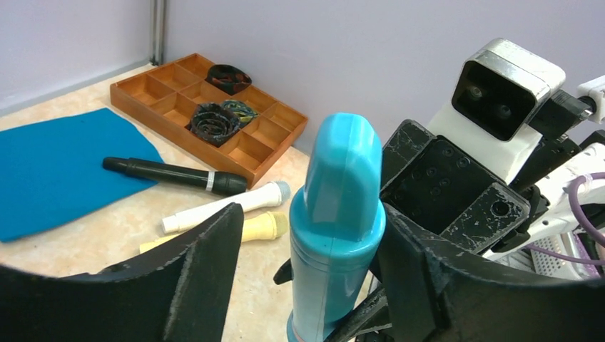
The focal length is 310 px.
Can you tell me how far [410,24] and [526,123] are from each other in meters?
0.508

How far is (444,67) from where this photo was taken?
0.609 m

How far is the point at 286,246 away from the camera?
552mm

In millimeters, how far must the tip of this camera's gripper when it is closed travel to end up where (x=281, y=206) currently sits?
467

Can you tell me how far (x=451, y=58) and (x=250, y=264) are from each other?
53.7cm

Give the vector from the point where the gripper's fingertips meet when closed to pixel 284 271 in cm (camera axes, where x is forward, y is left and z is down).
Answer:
(1.4, 1.2, 3.4)

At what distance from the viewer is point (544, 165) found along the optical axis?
21.8 centimetres

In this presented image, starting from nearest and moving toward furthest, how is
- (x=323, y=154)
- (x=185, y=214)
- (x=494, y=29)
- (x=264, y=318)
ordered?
(x=323, y=154) < (x=264, y=318) < (x=185, y=214) < (x=494, y=29)

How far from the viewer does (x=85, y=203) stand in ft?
1.501

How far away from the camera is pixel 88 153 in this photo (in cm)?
51.0

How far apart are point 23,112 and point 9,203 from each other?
0.229 metres

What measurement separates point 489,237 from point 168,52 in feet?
2.933

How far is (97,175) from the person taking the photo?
1.603 feet

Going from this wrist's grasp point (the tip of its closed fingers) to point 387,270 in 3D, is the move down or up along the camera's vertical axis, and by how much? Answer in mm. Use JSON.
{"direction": "down", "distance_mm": 21}

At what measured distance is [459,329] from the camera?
2.66 inches

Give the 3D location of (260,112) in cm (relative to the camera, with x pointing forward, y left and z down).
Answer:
(75.8, 11.5, -14.3)

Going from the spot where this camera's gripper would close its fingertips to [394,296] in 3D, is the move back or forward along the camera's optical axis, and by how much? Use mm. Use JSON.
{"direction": "back", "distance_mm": 34}

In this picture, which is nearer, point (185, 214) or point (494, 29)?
point (185, 214)

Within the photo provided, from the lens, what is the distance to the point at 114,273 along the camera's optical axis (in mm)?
65

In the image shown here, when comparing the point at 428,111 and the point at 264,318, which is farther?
the point at 428,111

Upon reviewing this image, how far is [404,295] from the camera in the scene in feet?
0.338

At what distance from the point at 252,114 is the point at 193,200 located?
245 millimetres

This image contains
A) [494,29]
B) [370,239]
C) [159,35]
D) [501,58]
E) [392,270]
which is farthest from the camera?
[159,35]

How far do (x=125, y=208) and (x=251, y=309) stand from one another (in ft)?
0.848

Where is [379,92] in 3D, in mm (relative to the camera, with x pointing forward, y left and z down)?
(684, -159, -174)

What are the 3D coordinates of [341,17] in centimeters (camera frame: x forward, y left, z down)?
(62.8, -6.9, -31.5)

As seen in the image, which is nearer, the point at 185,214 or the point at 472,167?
the point at 472,167
